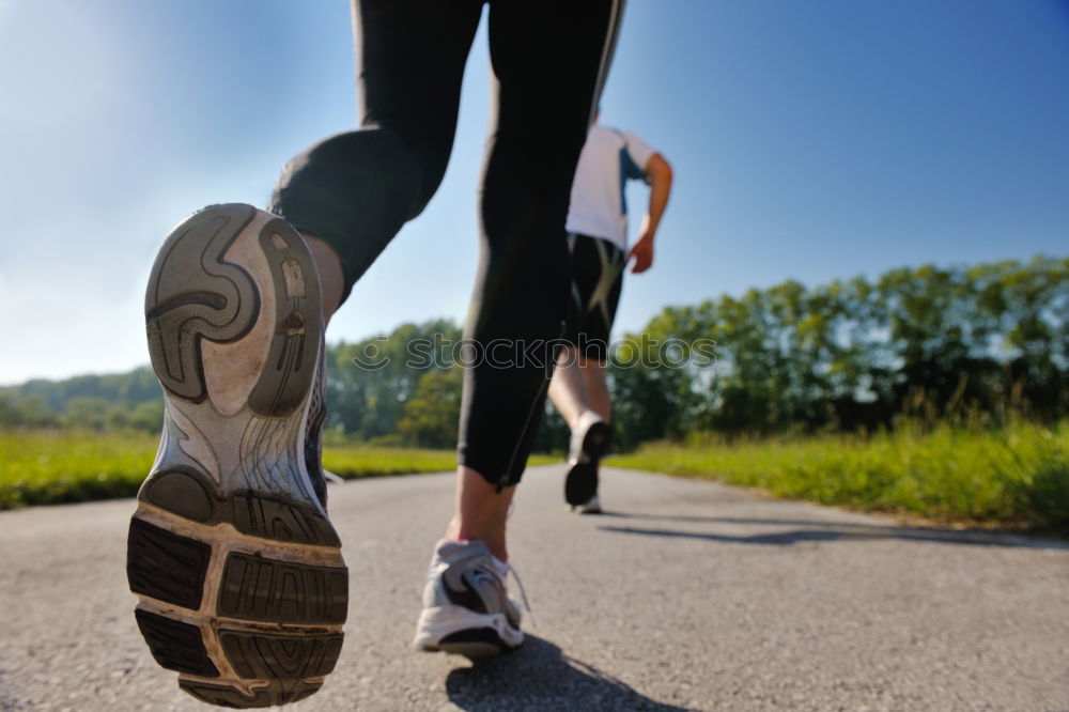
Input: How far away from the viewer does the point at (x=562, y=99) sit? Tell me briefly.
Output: 117cm or so.
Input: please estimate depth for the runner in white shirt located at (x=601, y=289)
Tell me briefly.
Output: Around 268cm.
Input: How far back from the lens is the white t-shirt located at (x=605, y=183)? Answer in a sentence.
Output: The camera is 278cm from the white t-shirt located at (x=605, y=183).
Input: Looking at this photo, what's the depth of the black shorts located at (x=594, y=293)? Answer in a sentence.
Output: The camera is 266cm from the black shorts located at (x=594, y=293).
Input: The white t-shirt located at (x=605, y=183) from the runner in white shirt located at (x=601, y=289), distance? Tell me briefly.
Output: Roughly 43cm.
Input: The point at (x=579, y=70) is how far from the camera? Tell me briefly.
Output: 117cm, roughly.
